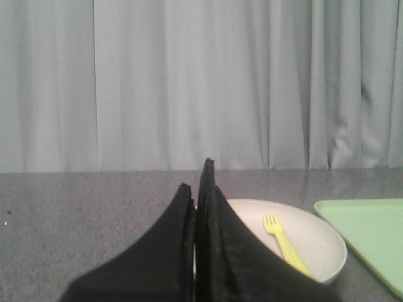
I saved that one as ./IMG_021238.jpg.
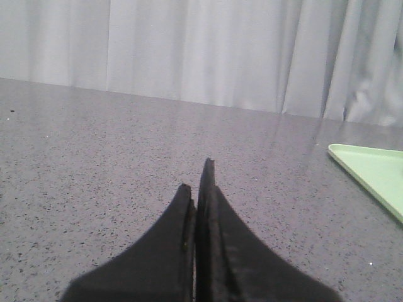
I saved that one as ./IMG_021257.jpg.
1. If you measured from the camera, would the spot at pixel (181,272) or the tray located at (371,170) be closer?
The spot at pixel (181,272).
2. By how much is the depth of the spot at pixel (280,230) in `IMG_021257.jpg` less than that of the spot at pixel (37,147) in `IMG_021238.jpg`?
18.9 inches.
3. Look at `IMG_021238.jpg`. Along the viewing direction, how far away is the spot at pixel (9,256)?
Approximately 15.8 inches.
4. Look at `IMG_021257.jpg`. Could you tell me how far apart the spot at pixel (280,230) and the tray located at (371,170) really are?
Approximately 10.0 inches.
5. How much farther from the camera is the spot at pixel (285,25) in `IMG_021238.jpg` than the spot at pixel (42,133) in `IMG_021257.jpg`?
11.7 inches.
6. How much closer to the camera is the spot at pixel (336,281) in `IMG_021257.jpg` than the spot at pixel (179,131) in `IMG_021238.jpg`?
21.6 inches.
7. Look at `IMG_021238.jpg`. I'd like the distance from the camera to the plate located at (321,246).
Approximately 16.0 inches.
